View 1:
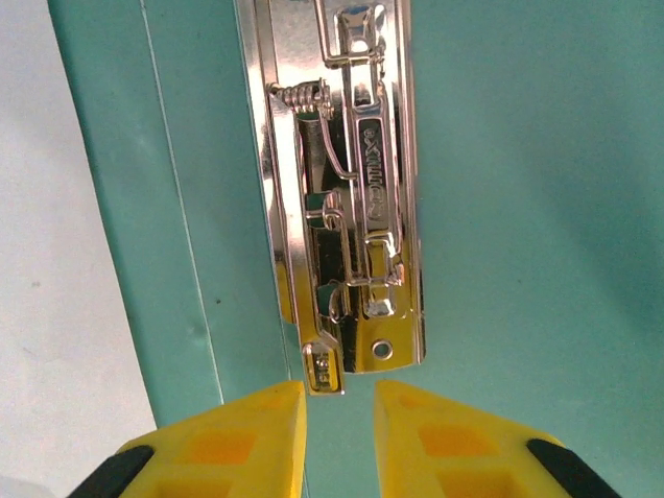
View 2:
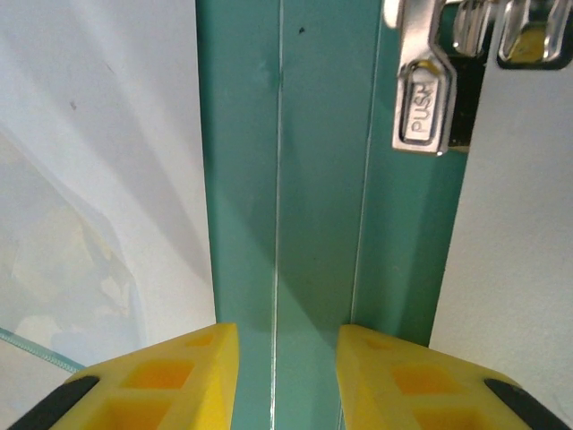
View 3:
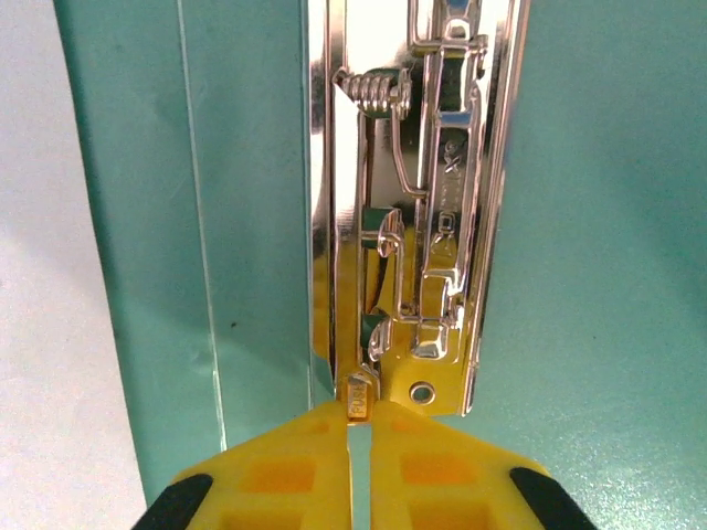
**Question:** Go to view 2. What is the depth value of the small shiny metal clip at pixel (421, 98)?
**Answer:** around 62 mm

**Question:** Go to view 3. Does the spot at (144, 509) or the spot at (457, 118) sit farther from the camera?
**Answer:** the spot at (144, 509)

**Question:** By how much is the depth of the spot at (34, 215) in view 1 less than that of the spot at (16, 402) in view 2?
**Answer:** 94 mm

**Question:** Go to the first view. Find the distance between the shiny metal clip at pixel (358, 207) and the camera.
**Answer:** around 89 mm

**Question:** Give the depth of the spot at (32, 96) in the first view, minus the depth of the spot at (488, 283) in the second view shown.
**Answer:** 21 mm

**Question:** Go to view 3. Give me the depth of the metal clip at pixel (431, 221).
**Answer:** around 79 mm

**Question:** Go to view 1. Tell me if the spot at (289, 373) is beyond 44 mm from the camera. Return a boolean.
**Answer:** true

